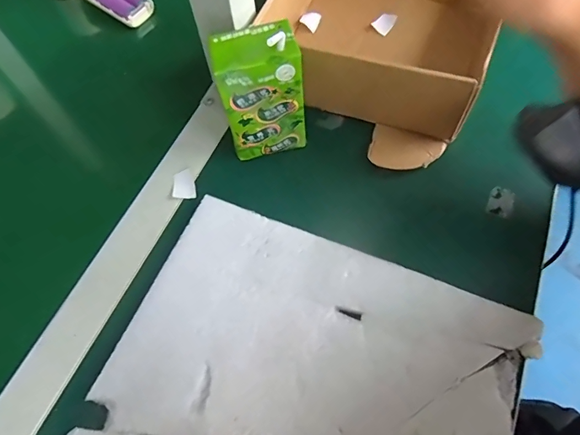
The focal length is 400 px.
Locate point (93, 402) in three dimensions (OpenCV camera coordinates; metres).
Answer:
(-0.138, 0.130, 0.280)

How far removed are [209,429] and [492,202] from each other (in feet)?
0.937

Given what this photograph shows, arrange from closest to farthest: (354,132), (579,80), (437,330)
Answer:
(579,80) < (437,330) < (354,132)

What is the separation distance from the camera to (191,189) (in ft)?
1.177

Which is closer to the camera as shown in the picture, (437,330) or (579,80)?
(579,80)

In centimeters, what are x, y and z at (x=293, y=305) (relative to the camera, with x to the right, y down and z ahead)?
(0.3, 6.6, 30.0)

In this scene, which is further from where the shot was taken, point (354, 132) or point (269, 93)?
point (354, 132)

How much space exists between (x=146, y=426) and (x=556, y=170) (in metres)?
0.325

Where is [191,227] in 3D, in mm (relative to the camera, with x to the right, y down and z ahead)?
(-82, 8, 330)

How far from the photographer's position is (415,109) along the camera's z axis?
1.147ft

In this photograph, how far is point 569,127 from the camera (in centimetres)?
24.8

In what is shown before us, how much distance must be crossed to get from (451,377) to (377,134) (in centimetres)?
21.3

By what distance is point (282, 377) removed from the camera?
0.279m

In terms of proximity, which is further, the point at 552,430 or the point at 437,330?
the point at 552,430

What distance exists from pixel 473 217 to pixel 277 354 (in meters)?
0.204

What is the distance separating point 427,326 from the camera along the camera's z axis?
28.8cm

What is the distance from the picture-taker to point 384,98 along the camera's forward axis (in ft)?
1.152

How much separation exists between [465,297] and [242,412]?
18.1cm

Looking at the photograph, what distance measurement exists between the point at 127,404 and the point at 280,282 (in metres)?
0.136

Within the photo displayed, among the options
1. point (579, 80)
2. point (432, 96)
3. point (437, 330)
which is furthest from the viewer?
point (432, 96)

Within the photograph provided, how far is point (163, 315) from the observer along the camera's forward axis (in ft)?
0.989

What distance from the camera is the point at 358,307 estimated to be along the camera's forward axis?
300 mm

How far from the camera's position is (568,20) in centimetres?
22.4
